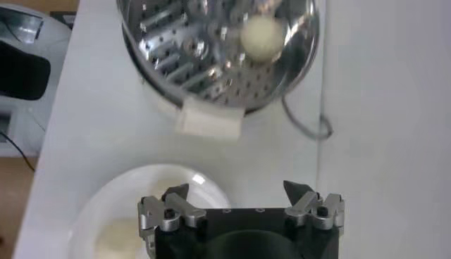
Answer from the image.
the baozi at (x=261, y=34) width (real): 6.9 cm
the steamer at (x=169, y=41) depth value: 36.1 cm
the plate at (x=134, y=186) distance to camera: 44.4 cm
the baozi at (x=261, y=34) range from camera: 36.3 cm
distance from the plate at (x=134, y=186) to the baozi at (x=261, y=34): 35.6 cm
